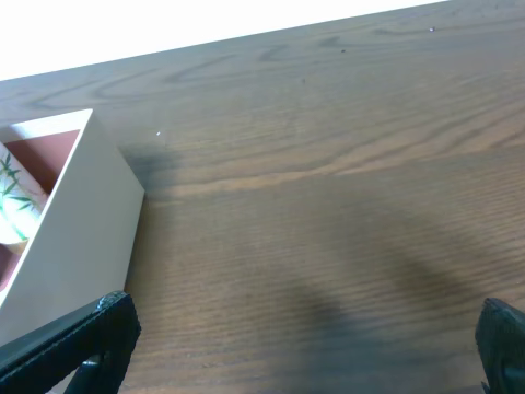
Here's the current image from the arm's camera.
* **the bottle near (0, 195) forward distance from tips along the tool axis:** 6.0 inches
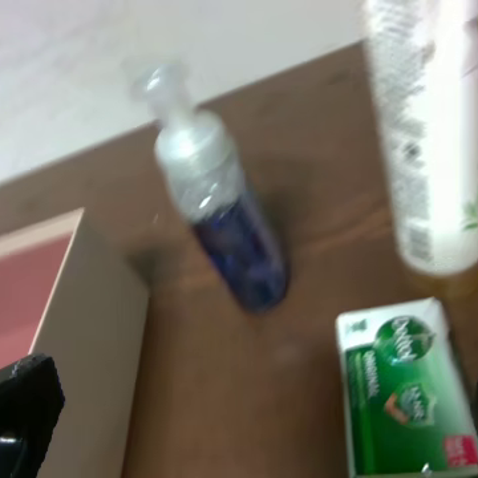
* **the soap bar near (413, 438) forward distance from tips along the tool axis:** 2.4 inches
